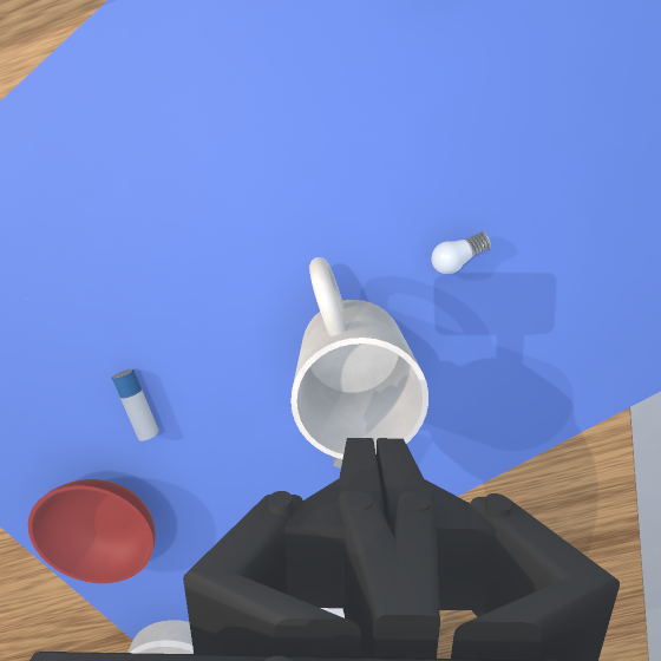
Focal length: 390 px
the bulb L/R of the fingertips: right
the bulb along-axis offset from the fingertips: 15.0 cm
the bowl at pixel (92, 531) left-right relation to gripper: left
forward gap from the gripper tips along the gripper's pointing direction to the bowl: 16.4 cm
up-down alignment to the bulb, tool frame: 4.0 cm up
